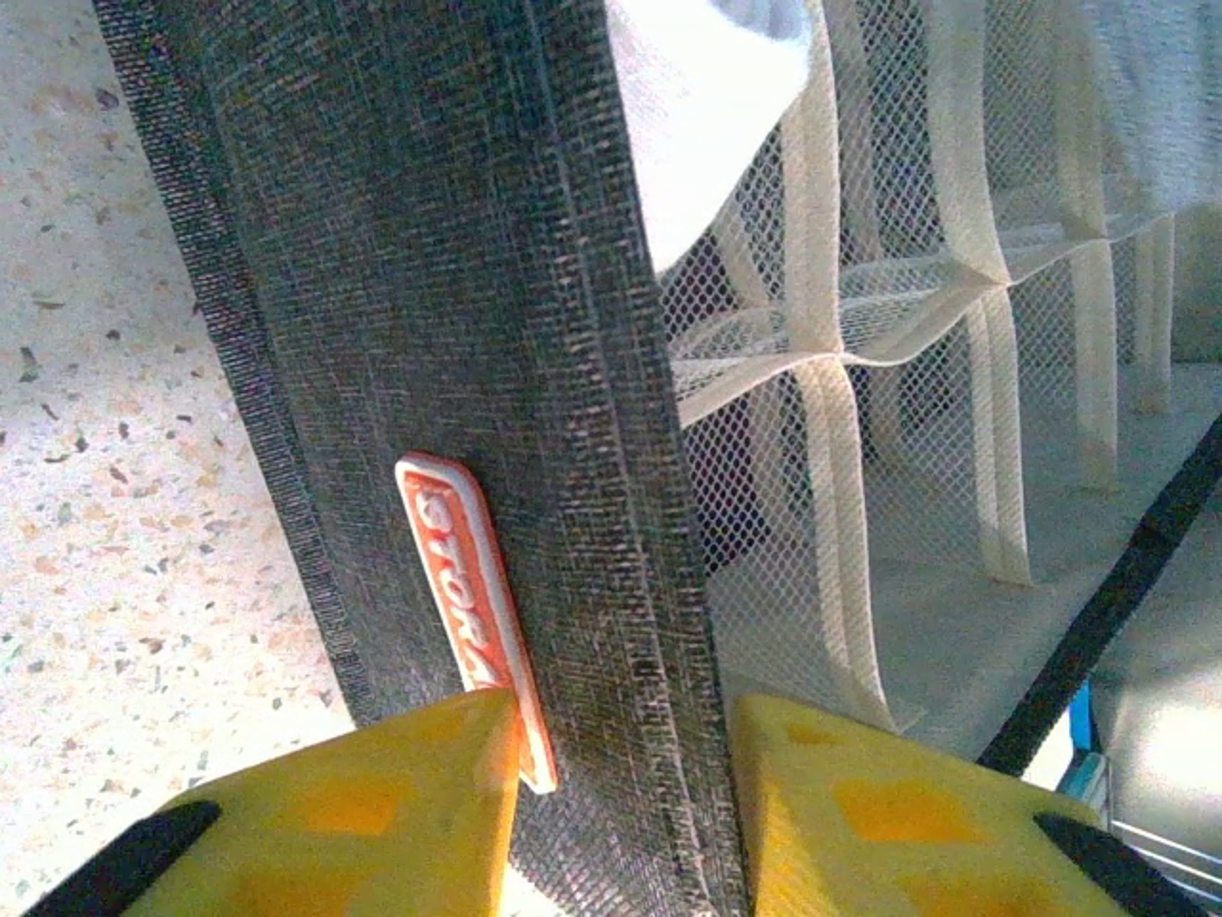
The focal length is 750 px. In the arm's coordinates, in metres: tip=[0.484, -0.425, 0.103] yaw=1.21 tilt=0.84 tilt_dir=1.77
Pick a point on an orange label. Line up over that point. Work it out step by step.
Orange label: at (459, 593)
Spot straight below the gripper: (620, 730)
Gap right in the picture ≈ -0.013 m
Gap up in the picture ≈ 0.017 m
Picture right, in the arm's axes = (cos(yaw), sin(yaw)) = (cos(1.21), sin(1.21)) = (0.353, 0.936)
Picture up, in the arm's axes = (-sin(yaw), cos(yaw)) = (-0.936, 0.353)
Move = gap right × picture right + gap up × picture up = -0.013 × (0.353, 0.936) + 0.017 × (-0.936, 0.353) = (-0.021, -0.006) m
New position = tip + move = (0.484, -0.425) + (-0.021, -0.006) = (0.463, -0.431) m
Length of the move = √((-0.021)² + (-0.006)²) = 0.022 m
Already lined up (within 0.02 m)? 0.022 ≥ 0.02, so no
